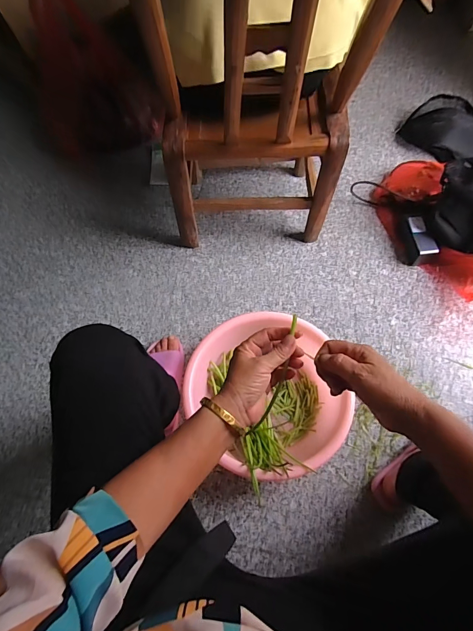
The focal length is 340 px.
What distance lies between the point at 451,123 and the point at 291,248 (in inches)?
23.15

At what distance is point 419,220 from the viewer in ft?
2.868

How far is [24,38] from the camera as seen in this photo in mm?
1027

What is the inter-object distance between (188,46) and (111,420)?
1.969ft

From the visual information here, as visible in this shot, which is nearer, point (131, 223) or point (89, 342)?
point (89, 342)

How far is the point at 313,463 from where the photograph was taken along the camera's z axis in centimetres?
61.0

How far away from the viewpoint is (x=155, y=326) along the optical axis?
0.838 metres

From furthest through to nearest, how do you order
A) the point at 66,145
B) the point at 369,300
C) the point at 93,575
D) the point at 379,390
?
the point at 66,145 > the point at 369,300 > the point at 379,390 > the point at 93,575

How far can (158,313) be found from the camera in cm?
85.3

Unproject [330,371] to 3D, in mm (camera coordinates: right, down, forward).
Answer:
(100, 60, 368)

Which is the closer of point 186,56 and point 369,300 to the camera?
point 186,56

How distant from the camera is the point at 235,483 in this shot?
677mm

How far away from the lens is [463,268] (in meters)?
0.834

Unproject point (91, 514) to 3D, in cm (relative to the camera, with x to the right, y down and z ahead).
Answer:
(-12.5, 17.2, 28.4)

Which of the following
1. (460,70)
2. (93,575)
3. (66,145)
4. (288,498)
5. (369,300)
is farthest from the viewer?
(460,70)

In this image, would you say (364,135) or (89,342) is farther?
(364,135)

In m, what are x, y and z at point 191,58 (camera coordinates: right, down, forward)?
(-0.077, -0.431, 0.592)

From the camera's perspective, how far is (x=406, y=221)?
0.896m

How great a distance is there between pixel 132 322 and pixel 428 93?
120.7cm

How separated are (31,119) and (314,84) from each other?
1017 millimetres

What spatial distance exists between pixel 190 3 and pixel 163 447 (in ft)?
2.090

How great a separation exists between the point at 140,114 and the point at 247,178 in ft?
1.211

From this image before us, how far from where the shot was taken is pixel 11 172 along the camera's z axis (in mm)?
1101
